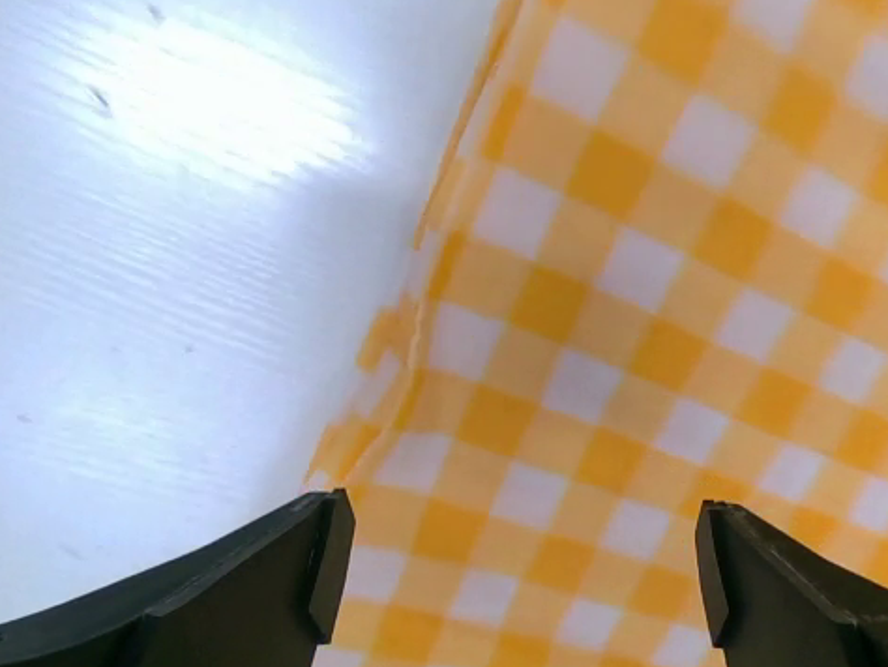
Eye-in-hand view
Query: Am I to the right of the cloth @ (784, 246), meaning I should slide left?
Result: no
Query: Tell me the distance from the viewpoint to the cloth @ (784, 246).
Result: about 27.9 centimetres
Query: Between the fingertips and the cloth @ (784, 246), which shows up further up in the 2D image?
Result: the cloth @ (784, 246)
